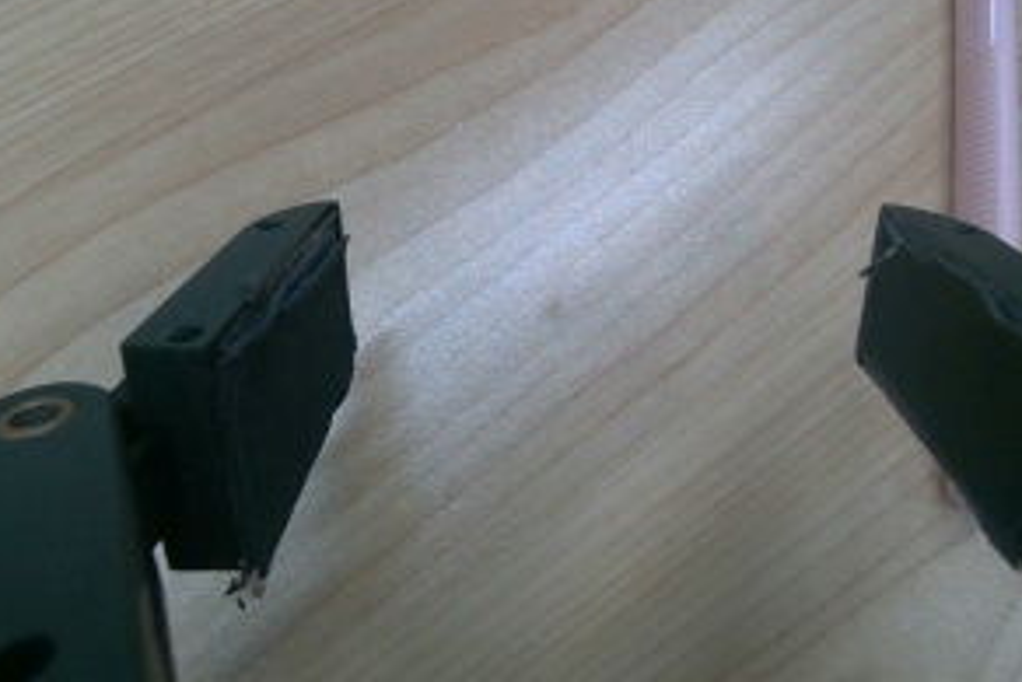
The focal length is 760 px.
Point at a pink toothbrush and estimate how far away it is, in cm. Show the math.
Location: (985, 141)
Edges: (957, 45), (1016, 45)
Size in the image = 1016 - 957 = 59 px
Actual size ≈ 1.2 cm
Depth = focal length * actual size / size in the image = 760 * 1.2 / 59 = 15.5 cm
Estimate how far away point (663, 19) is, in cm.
15.5
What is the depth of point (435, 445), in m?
0.12
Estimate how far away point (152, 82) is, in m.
0.14
